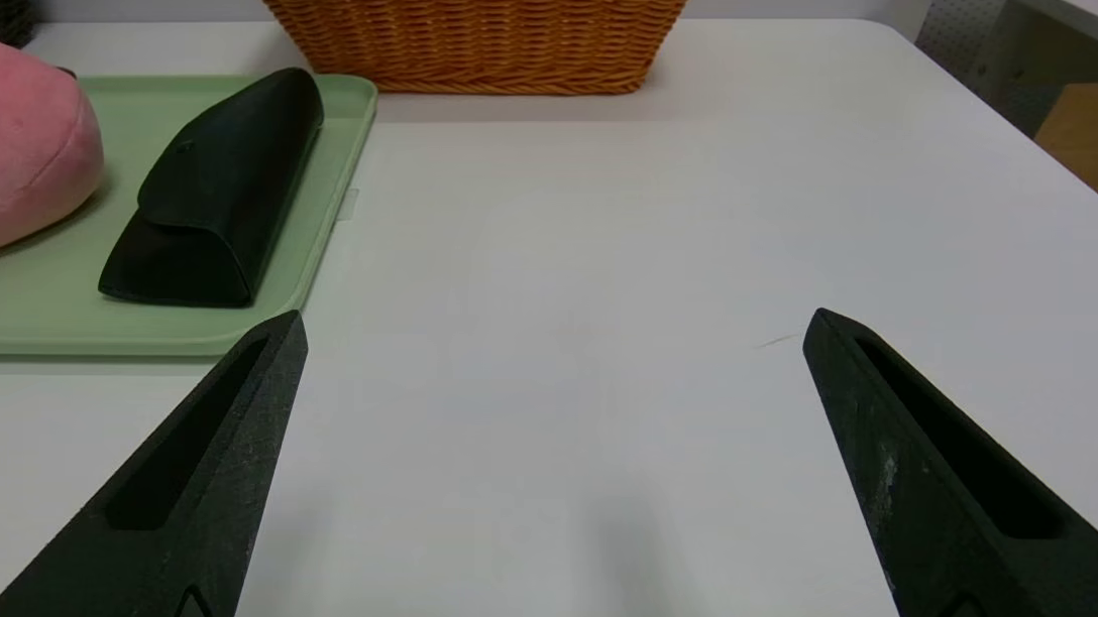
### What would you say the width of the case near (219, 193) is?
68 mm

